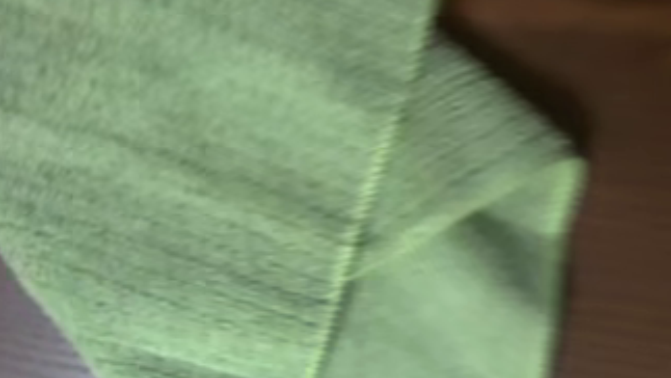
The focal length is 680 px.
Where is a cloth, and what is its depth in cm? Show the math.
Position in the image: (269, 194)
Edge pixels: (46, 310), (433, 16)
Apparent size = sqrt((433 - 46)^2 + (310 - 16)^2) = 486 px
Real size: about 16.6 cm
Distance = focal length * real size / apparent size = 680 * 16.6 / 486 = 23.2 cm
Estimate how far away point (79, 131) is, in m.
0.222
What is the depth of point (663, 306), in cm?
21.7
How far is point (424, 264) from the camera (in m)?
0.221
